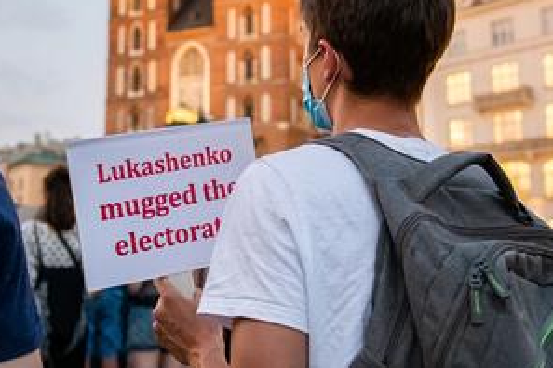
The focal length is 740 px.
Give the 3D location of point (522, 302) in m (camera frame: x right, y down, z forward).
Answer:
(0.45, 0.22, 1.49)

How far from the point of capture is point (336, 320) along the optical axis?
4.99 ft

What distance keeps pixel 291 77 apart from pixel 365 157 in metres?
53.1

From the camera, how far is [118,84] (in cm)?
6020

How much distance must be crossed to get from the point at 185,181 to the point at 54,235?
3.30m

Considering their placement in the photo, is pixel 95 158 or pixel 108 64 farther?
pixel 108 64

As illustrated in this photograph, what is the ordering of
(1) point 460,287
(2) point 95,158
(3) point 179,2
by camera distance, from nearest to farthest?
(1) point 460,287
(2) point 95,158
(3) point 179,2

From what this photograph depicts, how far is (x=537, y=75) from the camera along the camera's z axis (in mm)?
37622

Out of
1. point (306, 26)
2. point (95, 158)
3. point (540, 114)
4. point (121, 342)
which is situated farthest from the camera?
point (540, 114)

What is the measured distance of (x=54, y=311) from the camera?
17.6ft

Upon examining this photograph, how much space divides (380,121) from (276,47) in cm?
5324

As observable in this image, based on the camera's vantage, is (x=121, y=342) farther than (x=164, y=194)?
Yes

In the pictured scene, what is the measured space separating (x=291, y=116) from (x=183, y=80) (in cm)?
1054

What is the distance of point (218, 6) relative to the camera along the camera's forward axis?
184 feet

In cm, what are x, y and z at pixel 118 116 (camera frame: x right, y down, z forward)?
(-1291, -554, 5944)

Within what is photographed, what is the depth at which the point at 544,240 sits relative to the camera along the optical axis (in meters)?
1.64

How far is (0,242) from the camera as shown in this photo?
1199 mm

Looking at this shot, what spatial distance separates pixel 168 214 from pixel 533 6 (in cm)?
3870

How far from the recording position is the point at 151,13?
199 feet

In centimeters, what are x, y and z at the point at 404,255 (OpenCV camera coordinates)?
(24, 13, 148)

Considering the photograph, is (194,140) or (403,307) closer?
(403,307)

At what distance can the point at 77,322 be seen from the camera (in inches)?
216

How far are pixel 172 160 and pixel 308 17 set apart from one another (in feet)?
2.63
